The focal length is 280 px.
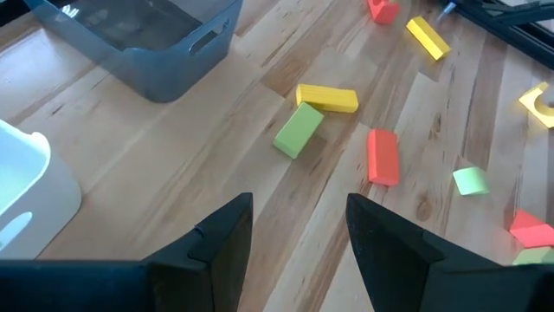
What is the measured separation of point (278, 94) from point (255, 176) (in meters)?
0.11

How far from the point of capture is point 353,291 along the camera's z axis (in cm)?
25.3

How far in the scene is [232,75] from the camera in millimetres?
319

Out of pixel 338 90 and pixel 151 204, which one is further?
pixel 338 90

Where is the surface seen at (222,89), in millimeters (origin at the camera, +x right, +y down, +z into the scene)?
(-63, -76, 308)

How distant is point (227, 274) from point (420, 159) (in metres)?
0.33

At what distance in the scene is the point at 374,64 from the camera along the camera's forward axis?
0.38m

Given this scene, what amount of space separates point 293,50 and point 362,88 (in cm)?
10.0

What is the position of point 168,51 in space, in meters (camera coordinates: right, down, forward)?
(-0.085, -0.083, 0.215)

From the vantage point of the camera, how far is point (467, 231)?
0.31 metres

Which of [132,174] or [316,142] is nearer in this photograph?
[132,174]

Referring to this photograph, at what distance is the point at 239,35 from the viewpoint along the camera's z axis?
1.140ft

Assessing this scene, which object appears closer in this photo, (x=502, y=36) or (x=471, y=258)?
(x=471, y=258)

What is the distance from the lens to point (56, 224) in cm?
20.5

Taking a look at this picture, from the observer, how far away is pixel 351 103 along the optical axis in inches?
12.88

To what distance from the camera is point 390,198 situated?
0.994 ft

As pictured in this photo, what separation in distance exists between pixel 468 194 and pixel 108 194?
383 millimetres
